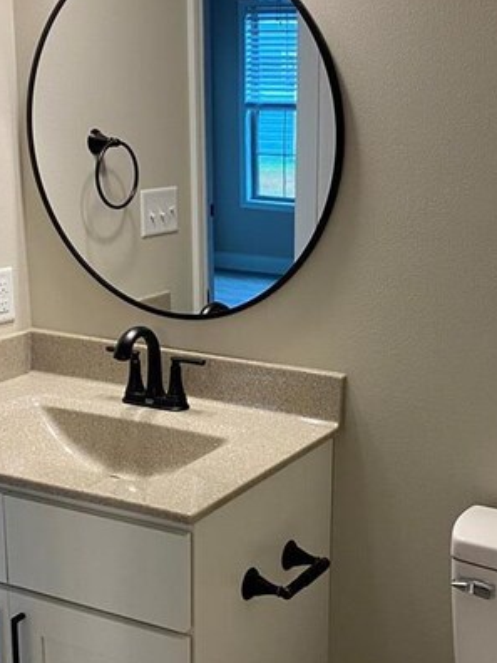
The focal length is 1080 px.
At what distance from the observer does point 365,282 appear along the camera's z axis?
2.04m

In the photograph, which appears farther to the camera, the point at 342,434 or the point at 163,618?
the point at 342,434

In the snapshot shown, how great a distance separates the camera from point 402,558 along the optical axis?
6.91ft

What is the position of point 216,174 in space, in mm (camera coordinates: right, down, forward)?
(-63, -310, 2157)

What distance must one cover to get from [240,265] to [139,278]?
241 millimetres

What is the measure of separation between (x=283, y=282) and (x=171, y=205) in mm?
298

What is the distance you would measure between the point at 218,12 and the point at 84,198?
1.58 ft

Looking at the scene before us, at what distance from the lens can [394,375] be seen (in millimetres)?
2045

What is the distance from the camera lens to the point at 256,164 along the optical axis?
6.88ft

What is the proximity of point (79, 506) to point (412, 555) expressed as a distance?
0.70 m

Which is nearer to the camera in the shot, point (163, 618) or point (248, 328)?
point (163, 618)

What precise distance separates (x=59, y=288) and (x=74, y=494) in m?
0.74

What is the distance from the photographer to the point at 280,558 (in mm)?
1977

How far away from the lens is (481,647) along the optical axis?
1862mm

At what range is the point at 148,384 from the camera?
2235 millimetres

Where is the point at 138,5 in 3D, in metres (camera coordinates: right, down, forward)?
(-0.22, -0.64, 2.17)

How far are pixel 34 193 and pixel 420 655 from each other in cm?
127

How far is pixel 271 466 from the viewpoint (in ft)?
6.15

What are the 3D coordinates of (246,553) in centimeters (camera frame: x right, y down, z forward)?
(0, 39, 186)

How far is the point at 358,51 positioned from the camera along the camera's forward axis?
1963 millimetres

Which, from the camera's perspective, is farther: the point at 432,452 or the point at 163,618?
the point at 432,452
